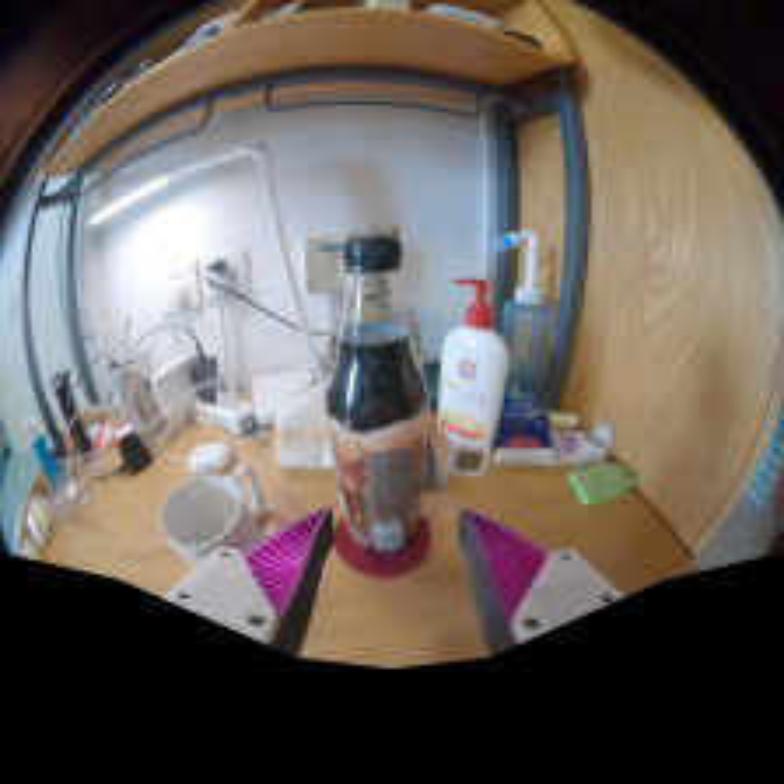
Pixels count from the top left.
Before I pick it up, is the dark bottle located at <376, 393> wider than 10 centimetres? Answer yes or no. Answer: no
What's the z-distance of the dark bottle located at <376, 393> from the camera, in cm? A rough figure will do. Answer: around 16 centimetres
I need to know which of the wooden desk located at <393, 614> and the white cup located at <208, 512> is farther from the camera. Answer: the white cup
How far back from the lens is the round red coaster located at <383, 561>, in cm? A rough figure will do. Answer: around 23 centimetres
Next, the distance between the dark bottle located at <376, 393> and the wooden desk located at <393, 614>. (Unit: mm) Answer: around 176 millimetres
